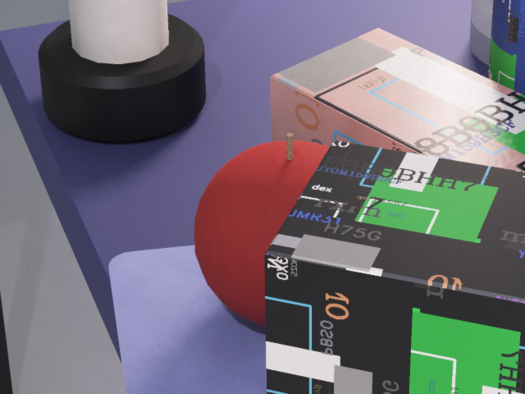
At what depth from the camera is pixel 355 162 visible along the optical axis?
45.2 centimetres

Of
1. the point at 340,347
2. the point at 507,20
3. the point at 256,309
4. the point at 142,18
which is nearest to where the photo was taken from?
the point at 340,347

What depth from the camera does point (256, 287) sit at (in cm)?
61.1

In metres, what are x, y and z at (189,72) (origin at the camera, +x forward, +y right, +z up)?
(0.761, -0.033, 0.057)

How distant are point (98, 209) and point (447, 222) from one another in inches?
12.39

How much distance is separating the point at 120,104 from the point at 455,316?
36.6cm

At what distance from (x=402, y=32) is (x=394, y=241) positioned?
44.6 cm

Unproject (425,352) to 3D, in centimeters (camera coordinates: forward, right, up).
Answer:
(41.7, 4.1, -3.9)

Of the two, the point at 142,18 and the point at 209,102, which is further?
the point at 209,102

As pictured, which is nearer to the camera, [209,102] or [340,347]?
[340,347]

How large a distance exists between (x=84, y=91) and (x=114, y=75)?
0.051 feet

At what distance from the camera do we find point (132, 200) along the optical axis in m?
0.725

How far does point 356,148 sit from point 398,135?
17.9 cm

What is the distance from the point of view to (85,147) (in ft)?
2.504

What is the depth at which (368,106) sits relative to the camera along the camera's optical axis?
654mm

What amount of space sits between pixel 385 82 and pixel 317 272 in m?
0.265

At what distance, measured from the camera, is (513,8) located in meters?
0.654

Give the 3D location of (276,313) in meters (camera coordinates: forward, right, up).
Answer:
(0.427, 0.003, -0.030)

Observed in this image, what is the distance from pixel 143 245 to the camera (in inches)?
27.41

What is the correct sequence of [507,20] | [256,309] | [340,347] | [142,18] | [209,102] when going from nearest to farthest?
[340,347]
[256,309]
[507,20]
[142,18]
[209,102]

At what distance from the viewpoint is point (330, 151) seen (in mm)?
458

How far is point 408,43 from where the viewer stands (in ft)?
2.288
